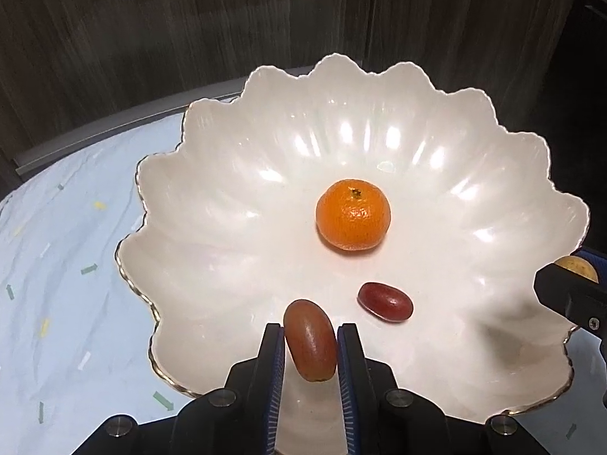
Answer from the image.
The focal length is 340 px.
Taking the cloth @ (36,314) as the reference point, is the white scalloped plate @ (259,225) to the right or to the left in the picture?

right

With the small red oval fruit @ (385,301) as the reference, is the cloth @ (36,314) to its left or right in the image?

left

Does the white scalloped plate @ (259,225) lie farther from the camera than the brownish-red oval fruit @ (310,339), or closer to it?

farther

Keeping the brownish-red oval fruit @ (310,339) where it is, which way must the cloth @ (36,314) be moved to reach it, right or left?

right

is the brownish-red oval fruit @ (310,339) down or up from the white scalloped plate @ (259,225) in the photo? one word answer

down

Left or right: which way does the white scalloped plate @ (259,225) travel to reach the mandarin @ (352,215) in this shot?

right

